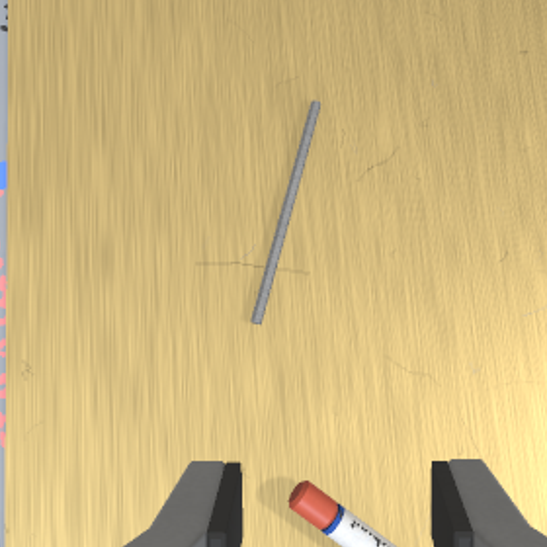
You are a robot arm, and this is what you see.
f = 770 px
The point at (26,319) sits 193 millimetres from the camera.
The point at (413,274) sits 223 millimetres from the camera.
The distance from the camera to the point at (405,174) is 228 millimetres.
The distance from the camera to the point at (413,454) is 214 millimetres.
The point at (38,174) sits 200 millimetres from the camera.
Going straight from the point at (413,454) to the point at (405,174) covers 80 millimetres.
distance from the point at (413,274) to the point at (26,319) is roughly 106 millimetres
